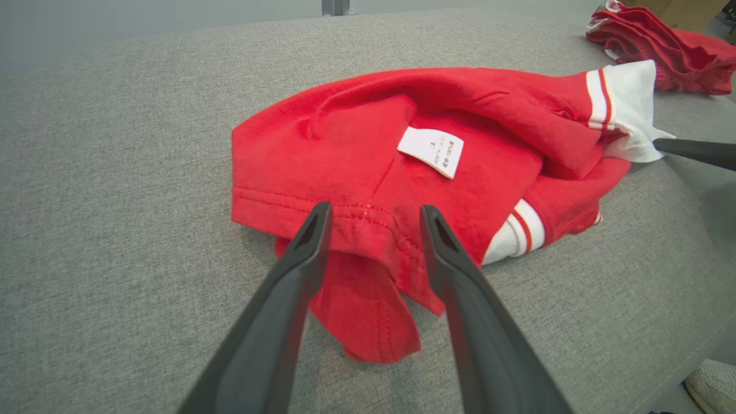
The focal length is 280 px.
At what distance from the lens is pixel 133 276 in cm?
13.6

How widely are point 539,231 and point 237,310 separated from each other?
16.5cm

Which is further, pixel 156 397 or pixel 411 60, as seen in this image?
pixel 411 60

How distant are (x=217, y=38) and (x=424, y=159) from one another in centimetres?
24.4

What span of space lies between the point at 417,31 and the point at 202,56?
0.715 feet

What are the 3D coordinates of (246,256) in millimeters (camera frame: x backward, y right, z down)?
(-148, -64, 31)

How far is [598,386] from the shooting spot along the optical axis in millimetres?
146

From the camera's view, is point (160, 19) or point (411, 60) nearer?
point (411, 60)

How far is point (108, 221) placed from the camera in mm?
149

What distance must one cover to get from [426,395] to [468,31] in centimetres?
35.7

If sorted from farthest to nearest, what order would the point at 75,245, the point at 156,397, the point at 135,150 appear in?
1. the point at 135,150
2. the point at 75,245
3. the point at 156,397

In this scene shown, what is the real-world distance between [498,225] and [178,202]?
0.176 m

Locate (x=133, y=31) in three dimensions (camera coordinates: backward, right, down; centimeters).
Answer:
(-44.2, -38.8, -27.8)

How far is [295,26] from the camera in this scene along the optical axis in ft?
0.936

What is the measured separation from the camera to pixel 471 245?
136mm

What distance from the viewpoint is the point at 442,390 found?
0.132 metres

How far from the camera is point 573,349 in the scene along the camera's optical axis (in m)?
0.151

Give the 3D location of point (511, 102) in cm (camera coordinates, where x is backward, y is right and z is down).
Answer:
(-15.7, 8.2, -5.4)

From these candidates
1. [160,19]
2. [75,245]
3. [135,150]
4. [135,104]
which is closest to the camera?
[75,245]

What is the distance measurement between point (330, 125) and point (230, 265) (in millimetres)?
93

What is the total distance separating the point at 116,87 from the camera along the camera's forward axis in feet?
0.681

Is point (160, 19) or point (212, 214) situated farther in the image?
point (160, 19)

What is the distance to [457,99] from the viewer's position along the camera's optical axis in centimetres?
16.4
